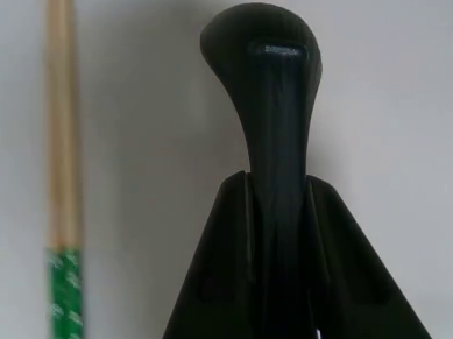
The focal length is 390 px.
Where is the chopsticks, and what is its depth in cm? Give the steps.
Location: (59, 221)
Edges: (49, 192), (80, 191)
Span in the image = sqrt((80 - 49)**2 + (192 - 191)**2) = 31 px
Physical span ~ 1.5 cm
Distance from the camera = focal length * physical span / span in the image = 390 * 1.5 / 31 = 18.9 cm
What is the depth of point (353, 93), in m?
0.20
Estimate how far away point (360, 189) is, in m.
0.21
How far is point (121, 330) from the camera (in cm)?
19.3
